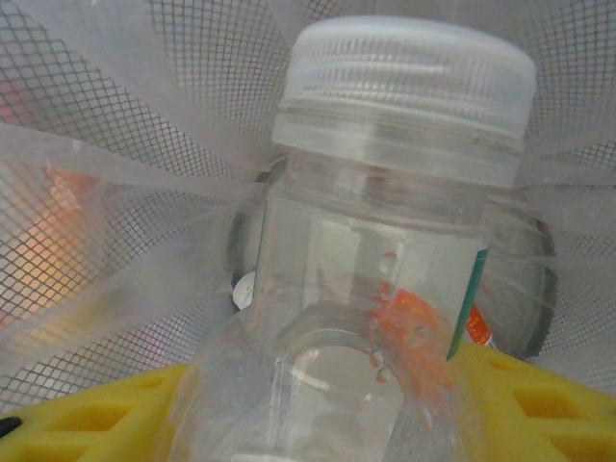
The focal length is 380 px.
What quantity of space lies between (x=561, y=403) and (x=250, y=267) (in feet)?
0.739

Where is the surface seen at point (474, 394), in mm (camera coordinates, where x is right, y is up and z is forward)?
(30, -30, 69)

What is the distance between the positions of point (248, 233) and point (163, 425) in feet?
0.682

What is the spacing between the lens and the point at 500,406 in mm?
64

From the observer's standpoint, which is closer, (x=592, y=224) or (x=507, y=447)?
(x=507, y=447)

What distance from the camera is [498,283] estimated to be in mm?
246

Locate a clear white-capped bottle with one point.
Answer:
(386, 269)

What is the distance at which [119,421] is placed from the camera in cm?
6.5

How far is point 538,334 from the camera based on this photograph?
0.777 feet

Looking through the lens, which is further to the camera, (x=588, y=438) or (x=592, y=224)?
(x=592, y=224)

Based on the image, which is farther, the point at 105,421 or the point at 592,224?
the point at 592,224

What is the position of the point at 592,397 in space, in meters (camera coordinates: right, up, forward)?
(0.050, -0.029, 0.066)

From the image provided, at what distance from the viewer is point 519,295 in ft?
0.797

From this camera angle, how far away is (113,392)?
73 millimetres

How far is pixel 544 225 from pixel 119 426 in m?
0.241

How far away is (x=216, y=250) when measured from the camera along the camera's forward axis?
276 millimetres

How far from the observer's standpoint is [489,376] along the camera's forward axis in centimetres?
7.5
